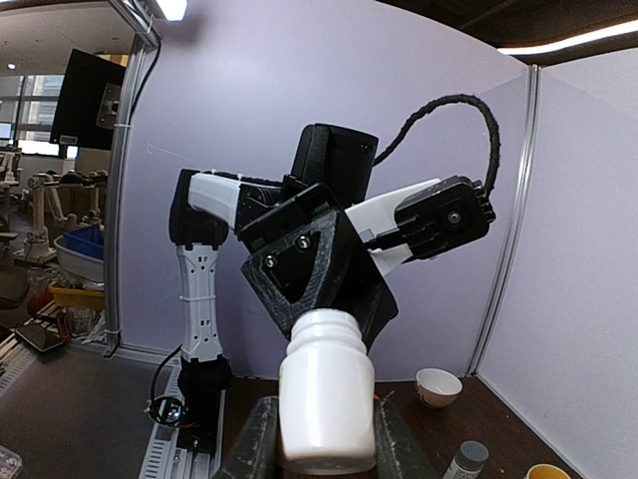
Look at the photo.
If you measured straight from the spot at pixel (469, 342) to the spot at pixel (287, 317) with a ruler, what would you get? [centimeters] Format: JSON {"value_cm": 95.6}
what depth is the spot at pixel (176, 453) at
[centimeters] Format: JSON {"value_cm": 45.0}
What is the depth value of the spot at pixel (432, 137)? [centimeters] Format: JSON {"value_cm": 77.0}
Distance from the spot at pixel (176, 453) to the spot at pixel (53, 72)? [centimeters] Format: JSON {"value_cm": 492.4}
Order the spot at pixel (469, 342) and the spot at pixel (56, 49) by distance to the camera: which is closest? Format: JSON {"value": "spot at pixel (469, 342)"}
